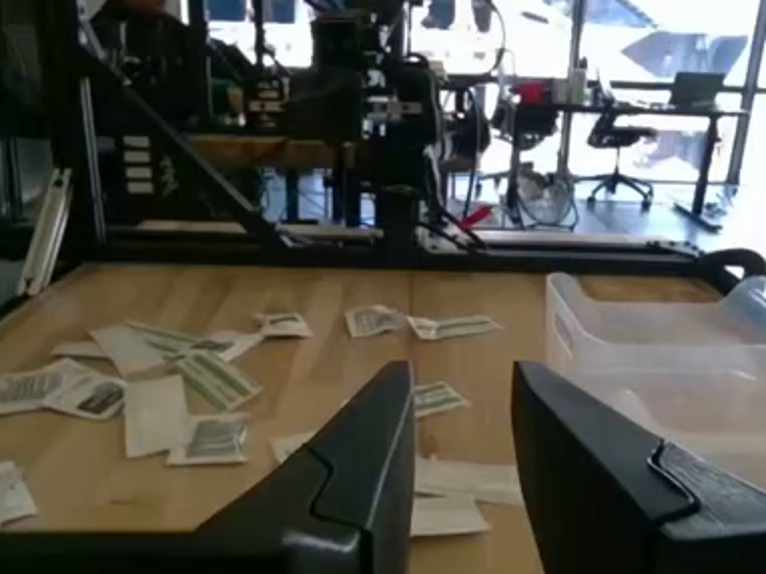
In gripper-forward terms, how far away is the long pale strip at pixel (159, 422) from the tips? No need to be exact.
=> 28 centimetres
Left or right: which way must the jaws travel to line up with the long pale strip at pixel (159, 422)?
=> Left
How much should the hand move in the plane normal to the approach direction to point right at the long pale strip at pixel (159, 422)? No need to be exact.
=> Left: 18 centimetres and down: 18 centimetres
